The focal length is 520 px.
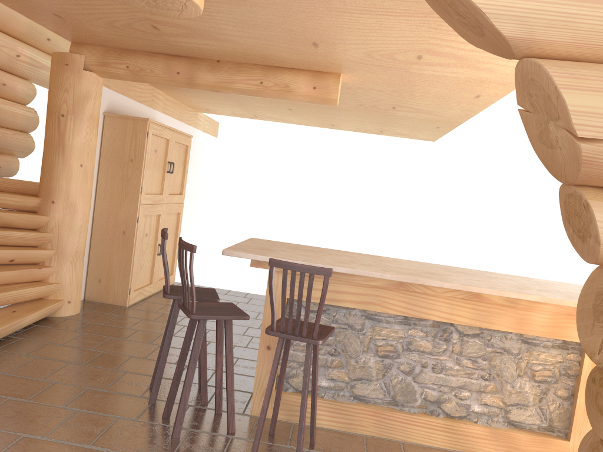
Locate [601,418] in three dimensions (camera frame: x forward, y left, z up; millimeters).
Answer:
(2274, -1307, -840)

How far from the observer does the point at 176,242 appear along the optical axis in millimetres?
8292

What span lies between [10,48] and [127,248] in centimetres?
279

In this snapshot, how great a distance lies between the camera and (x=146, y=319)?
623 centimetres

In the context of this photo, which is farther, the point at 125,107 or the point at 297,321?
the point at 125,107

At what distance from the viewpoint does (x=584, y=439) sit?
249cm

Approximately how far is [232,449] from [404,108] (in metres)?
5.00

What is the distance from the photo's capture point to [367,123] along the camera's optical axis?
8825 millimetres

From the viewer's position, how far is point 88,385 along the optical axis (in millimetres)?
4157

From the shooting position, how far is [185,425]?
3719 mm

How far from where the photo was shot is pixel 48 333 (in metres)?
5.27

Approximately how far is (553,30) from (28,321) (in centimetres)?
507

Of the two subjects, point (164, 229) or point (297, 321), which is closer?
point (297, 321)

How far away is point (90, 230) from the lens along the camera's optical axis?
6.66m

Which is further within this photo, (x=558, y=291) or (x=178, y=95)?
(x=178, y=95)

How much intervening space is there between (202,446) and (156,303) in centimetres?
382

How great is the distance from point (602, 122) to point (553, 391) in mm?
2578

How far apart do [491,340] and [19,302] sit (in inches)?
184

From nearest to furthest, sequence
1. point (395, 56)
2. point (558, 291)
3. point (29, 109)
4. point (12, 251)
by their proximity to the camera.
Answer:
point (558, 291) → point (395, 56) → point (12, 251) → point (29, 109)

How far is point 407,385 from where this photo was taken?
3947 mm

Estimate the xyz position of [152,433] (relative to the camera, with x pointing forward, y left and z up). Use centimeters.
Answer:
(354, 101, -141)

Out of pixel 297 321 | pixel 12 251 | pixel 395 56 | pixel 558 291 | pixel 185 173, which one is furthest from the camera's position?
pixel 185 173

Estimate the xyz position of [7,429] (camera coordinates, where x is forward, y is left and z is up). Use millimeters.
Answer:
(3335, 1878, -1303)
